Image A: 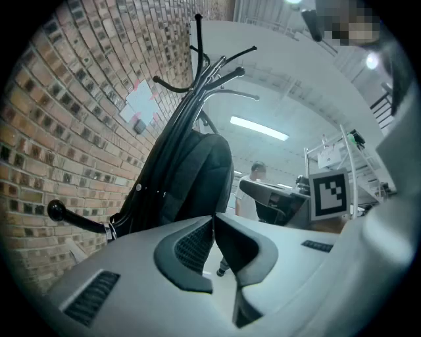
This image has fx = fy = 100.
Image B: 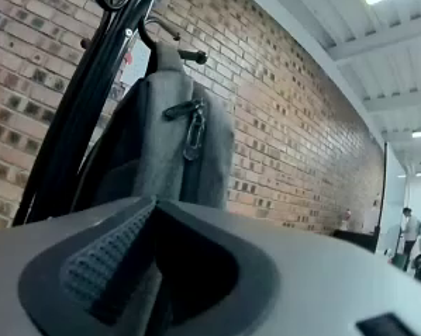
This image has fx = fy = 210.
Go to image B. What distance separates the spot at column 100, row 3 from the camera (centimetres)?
18 centimeters

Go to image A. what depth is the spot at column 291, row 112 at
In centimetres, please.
137 centimeters

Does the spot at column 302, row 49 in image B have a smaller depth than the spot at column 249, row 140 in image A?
yep

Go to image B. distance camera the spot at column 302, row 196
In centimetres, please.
171 centimeters

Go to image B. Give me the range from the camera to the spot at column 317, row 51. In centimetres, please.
179 centimeters

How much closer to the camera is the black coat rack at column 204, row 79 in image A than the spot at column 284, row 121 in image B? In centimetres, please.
128 centimeters

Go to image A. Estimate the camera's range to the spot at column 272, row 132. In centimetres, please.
159 centimeters

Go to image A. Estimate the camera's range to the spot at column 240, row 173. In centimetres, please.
419 centimeters

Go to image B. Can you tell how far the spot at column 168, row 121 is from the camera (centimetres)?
16 centimeters

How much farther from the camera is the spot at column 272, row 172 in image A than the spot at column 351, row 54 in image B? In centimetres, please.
143 centimeters

